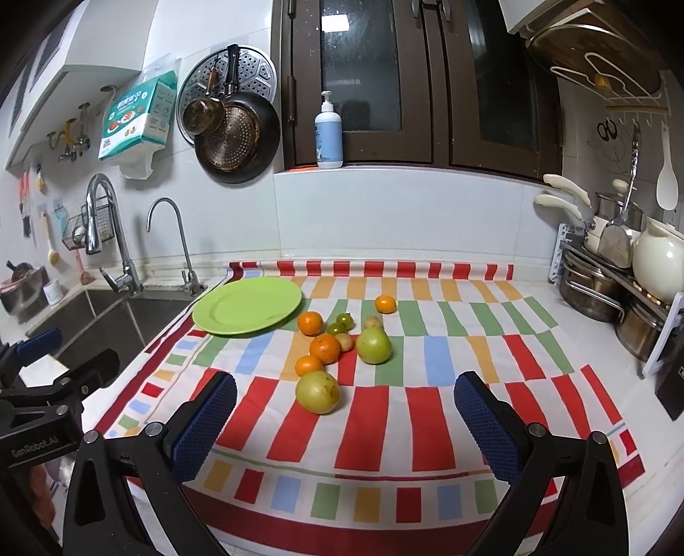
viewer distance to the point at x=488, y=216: 537 mm
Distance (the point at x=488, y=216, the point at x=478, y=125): 237 mm
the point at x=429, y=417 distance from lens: 266 mm
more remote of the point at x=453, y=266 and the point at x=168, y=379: the point at x=453, y=266
